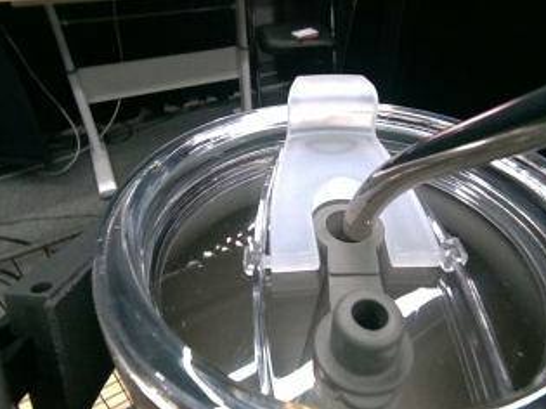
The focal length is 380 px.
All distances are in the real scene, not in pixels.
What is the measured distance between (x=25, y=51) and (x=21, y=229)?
28.82 inches

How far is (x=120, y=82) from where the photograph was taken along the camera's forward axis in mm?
1731

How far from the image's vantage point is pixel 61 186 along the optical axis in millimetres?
1650

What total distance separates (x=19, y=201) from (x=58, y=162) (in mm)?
283

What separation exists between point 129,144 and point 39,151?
0.41 m

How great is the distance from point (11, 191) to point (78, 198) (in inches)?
11.72

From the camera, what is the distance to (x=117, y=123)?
197.9cm

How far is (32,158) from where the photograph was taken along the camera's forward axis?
1.59 m

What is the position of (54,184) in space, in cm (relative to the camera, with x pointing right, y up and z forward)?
(-92.4, 8.5, 165.7)

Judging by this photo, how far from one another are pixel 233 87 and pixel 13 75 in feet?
3.60

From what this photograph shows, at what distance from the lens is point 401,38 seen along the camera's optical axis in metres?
1.23

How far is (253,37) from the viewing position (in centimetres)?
186.3

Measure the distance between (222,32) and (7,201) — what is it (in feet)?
3.81

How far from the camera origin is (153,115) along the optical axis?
2083mm

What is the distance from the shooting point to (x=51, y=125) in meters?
1.82

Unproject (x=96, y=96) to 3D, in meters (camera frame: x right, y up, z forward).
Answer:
(-0.784, 0.483, 1.726)

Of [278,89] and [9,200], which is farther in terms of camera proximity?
[278,89]

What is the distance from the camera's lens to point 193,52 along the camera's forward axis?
1762 mm

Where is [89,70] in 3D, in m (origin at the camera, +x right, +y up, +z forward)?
(-0.782, 0.574, 1.656)

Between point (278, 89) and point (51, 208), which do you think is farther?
point (278, 89)
